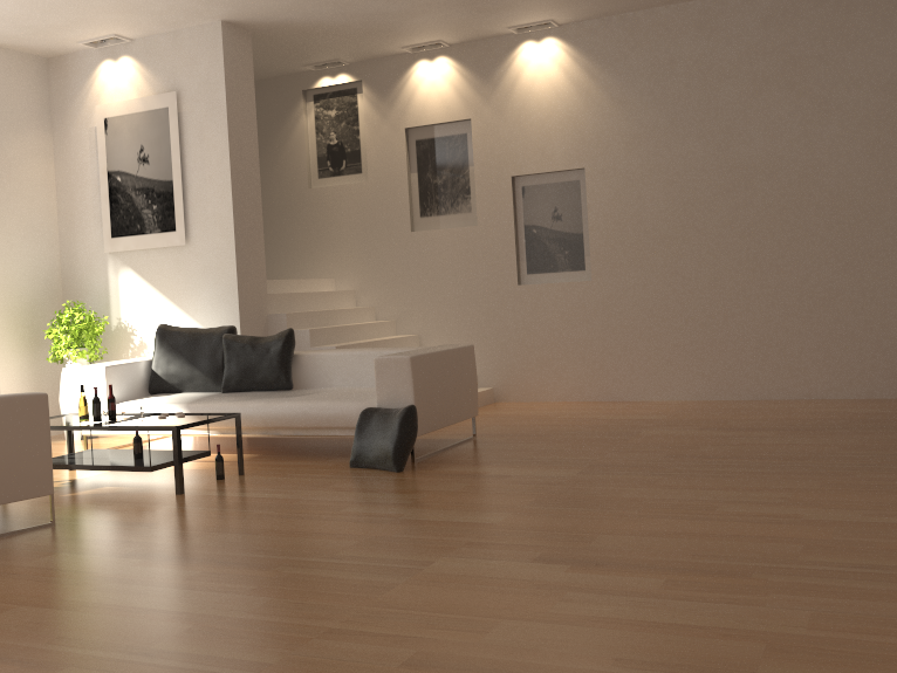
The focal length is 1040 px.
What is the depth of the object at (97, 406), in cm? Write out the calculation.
Edges: (96, 386), (97, 422)
True span ≈ 24.6 cm
Span in pixels = √((97 − 96)² + (422 − 386)²) = 36 px
Distance = focal length × true span ÷ span in pixels = 1040 × 24.6 ÷ 36 = 710.7 cm
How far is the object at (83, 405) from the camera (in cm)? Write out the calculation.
Edges: (81, 385), (84, 422)
True span ≈ 25.6 cm
Span in pixels = √((84 − 81)² + (422 − 385)²) = 37 px
Distance = focal length × true span ÷ span in pixels = 1040 × 25.6 ÷ 37 = 719.6 cm
